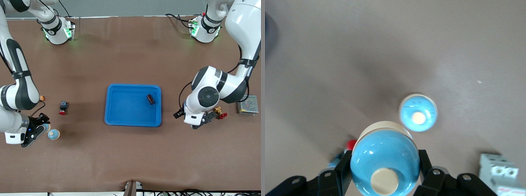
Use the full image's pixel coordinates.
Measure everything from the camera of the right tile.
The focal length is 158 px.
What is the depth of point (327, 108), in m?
0.304
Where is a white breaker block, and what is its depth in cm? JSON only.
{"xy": [501, 173], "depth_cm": 23.4}
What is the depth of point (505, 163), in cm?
24.4
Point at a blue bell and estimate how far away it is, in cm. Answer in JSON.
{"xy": [385, 163], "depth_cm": 11.4}
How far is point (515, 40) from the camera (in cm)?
24.2
